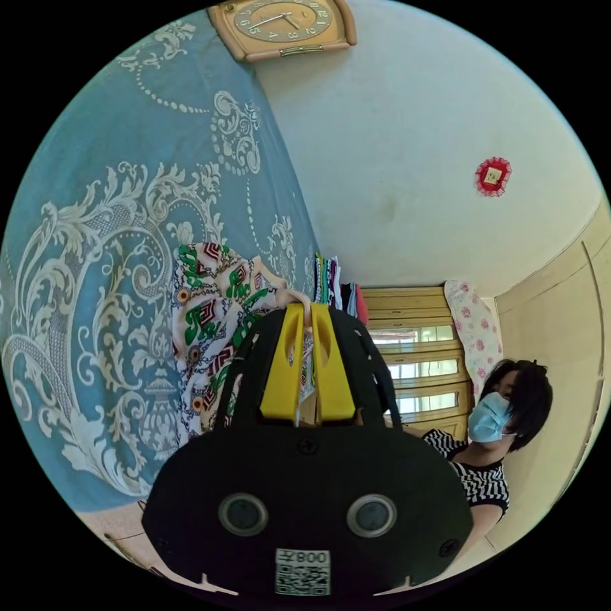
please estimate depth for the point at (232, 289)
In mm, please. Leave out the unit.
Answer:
325
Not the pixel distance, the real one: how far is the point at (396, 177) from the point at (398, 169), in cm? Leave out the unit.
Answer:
5.3
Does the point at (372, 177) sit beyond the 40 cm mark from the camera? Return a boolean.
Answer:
true
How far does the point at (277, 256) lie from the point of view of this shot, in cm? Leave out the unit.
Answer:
57.0
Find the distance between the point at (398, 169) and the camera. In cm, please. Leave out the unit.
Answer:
66.1
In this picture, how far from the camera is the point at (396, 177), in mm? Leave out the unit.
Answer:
710
